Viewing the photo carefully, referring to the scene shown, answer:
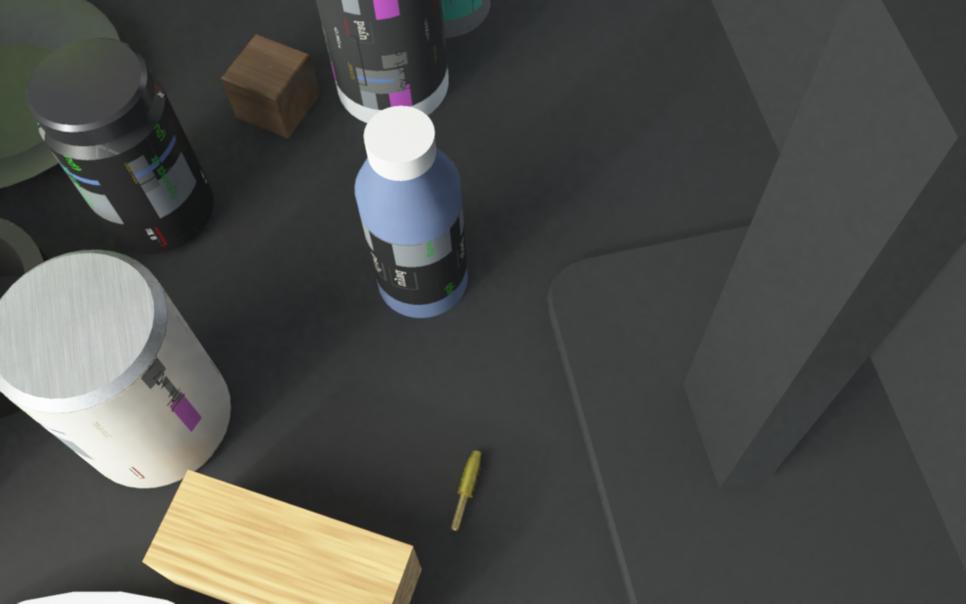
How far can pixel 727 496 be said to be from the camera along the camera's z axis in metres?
0.449

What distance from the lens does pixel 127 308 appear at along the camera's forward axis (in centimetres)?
38.9

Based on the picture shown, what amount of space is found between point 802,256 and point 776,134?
3.26 inches

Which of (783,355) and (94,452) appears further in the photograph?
(94,452)

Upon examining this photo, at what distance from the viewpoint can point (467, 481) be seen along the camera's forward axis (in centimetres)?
45.8

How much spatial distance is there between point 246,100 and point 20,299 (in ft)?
0.658

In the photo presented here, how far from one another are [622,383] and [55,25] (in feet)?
1.365

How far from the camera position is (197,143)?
1.851ft

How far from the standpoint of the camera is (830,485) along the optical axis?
17.74 inches

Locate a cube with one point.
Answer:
(271, 85)

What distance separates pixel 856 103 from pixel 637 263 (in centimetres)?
25.9

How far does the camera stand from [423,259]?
0.454m

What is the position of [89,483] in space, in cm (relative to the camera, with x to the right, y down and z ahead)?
(-19.4, 8.9, 47.0)

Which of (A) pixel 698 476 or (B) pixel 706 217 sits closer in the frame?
(A) pixel 698 476

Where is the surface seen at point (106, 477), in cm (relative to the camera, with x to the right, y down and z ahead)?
(-18.6, 8.7, 47.1)

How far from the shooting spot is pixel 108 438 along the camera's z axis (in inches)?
15.83

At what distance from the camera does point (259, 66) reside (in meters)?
0.543

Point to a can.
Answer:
(112, 368)

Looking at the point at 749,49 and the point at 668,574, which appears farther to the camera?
the point at 668,574
